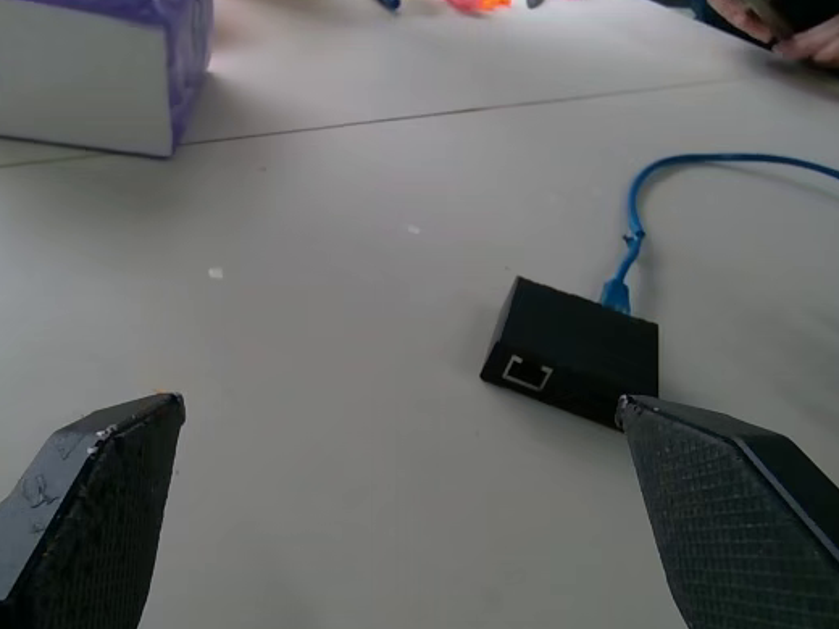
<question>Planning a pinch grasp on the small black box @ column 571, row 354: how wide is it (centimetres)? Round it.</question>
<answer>About 5 centimetres.</answer>
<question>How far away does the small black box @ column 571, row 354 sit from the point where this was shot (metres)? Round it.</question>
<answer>About 0.21 metres.</answer>
